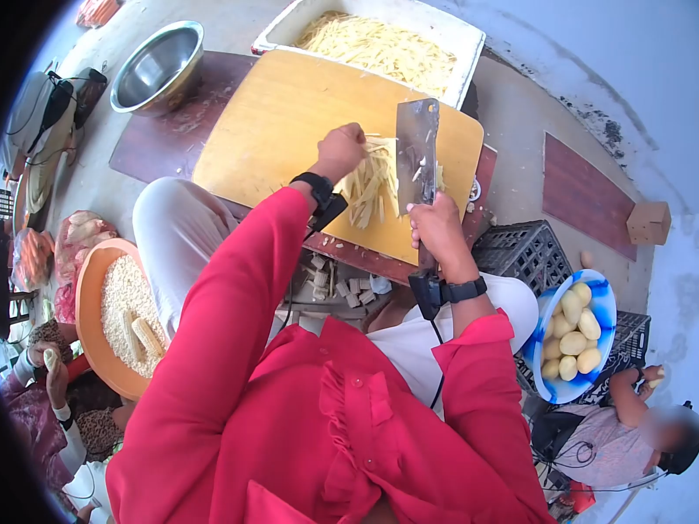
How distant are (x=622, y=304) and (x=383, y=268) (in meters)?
1.52

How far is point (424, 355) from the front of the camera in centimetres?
40.6

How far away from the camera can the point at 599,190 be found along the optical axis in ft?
2.89

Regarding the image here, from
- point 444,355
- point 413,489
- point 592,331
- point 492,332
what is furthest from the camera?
point 592,331

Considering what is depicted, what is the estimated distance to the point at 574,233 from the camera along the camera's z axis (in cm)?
87.1

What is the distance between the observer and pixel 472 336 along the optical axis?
313 mm

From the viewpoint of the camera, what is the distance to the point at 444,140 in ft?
1.72

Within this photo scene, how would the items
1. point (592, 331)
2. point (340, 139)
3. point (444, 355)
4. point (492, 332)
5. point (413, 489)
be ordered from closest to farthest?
point (413, 489)
point (492, 332)
point (444, 355)
point (340, 139)
point (592, 331)

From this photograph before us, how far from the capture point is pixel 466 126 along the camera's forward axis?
0.54 meters

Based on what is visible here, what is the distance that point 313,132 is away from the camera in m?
0.55

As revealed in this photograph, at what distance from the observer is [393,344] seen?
0.44 m

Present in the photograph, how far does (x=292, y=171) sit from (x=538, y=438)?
1.15 m

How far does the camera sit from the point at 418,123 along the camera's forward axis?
358mm

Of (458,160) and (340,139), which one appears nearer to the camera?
(340,139)

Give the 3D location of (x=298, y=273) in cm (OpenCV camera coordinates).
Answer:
(-15.4, 3.5, 80.0)

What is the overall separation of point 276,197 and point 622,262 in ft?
5.63

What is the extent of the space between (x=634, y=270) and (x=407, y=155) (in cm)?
172.5

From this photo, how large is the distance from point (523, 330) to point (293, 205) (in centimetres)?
39.4

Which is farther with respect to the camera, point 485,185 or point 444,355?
point 485,185

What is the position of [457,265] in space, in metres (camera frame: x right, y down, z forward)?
(0.137, 0.005, 0.322)

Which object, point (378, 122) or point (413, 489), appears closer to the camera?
point (413, 489)

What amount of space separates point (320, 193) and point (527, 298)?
0.37 metres

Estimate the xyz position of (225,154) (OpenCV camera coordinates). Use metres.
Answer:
(-0.280, -0.231, 0.510)
